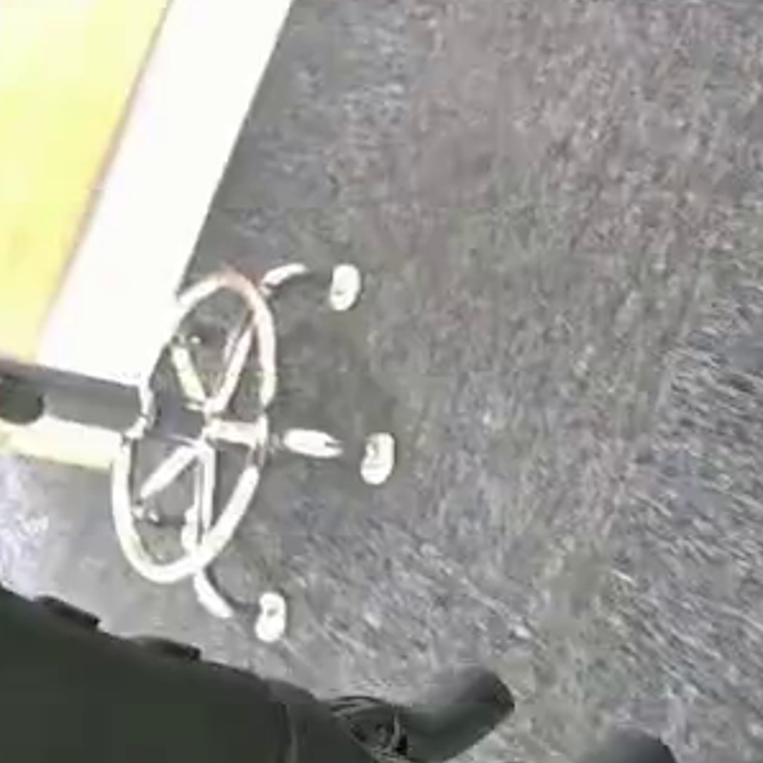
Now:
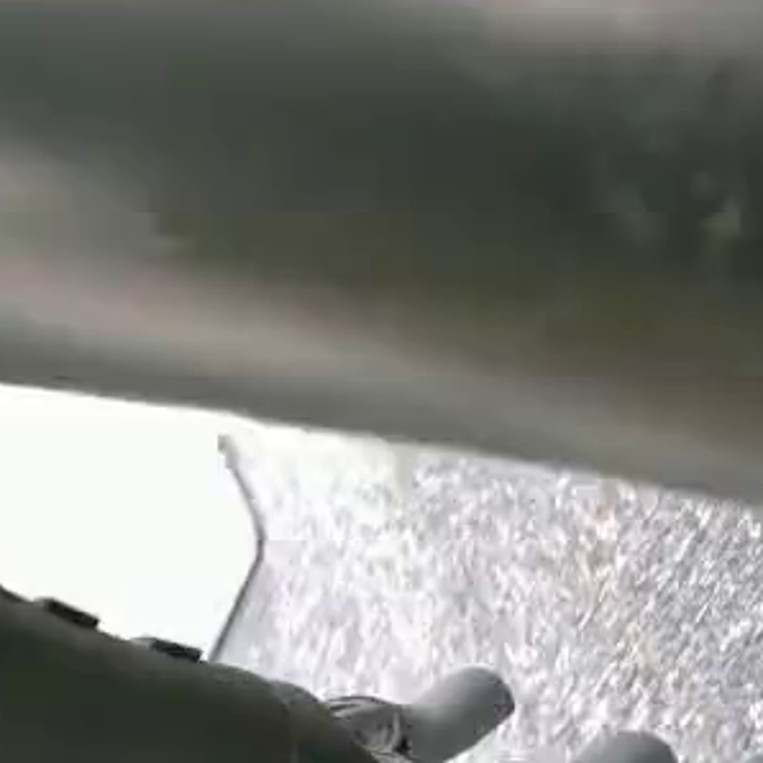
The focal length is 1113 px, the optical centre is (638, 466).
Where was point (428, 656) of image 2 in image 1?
out of view
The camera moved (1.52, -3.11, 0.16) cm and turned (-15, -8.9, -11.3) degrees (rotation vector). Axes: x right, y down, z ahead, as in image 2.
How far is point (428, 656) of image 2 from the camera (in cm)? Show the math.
Same point in image 1: out of view, so can't triangulate
Depth by eye ≈ 103.2 cm
